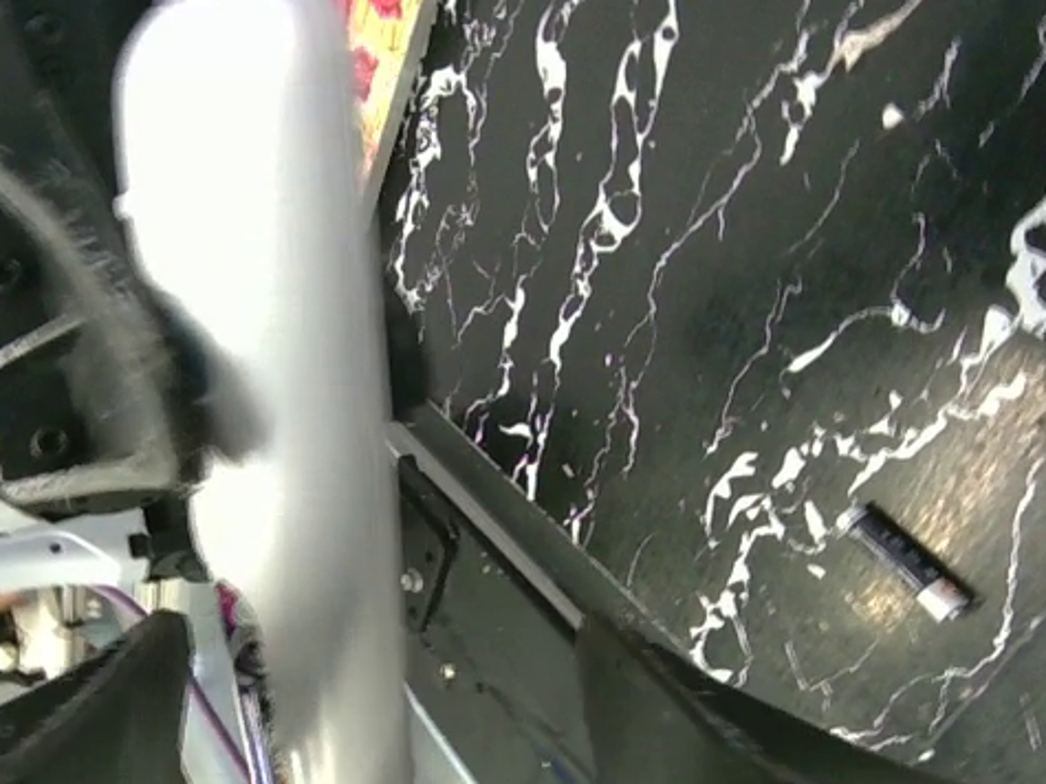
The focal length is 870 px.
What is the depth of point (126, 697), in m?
0.106
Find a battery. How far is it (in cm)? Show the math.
Pixel: (941, 591)
Edge pixels: (852, 510), (961, 612)
Size in pixels = sqrt((961 - 852)^2 + (612 - 510)^2) = 149 px
Real size: about 4.3 cm
Depth = focal length * real size / size in pixels = 870 * 4.3 / 149 = 25.1 cm
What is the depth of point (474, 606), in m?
0.458
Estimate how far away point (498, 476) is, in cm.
43.6
